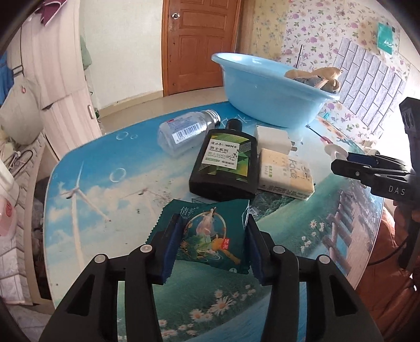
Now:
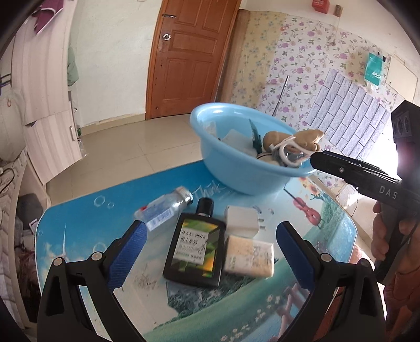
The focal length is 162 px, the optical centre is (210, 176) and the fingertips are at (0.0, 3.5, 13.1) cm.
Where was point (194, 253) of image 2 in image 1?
[225, 159]
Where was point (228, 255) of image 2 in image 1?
[263, 164]
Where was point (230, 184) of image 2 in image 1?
[257, 115]
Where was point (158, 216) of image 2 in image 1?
[185, 128]
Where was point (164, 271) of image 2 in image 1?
[191, 178]
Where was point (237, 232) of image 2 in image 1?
[270, 146]
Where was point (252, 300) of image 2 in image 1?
[293, 224]
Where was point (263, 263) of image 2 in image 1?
[302, 175]
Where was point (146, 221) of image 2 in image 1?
[171, 133]
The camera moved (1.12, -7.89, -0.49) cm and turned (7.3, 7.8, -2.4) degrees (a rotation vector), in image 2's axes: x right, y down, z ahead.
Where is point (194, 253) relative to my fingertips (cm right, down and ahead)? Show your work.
Match in image 1: (225, 159)
Lens distortion: too large to triangulate
Estimated depth ≈ 16.0 cm
Right of the camera ≈ -1.8 cm
Down from the camera ≈ 8.3 cm
Offset = (right, down, depth) - fingertips = (-1.8, 8.3, 16.0) - (0.0, 3.5, 13.1) = (-1.8, 4.8, 2.9) cm
Between the fingers? no
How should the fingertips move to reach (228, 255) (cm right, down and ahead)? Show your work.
Match in image 1: (263, 164)
Lens distortion: too large to triangulate
Estimated depth ≈ 16.5 cm
Right of the camera ≈ 2.0 cm
Down from the camera ≈ 8.8 cm
Offset = (right, down, depth) - fingertips = (2.0, 8.8, 16.5) - (0.0, 3.5, 13.1) = (2.0, 5.3, 3.4) cm
Between the fingers? no
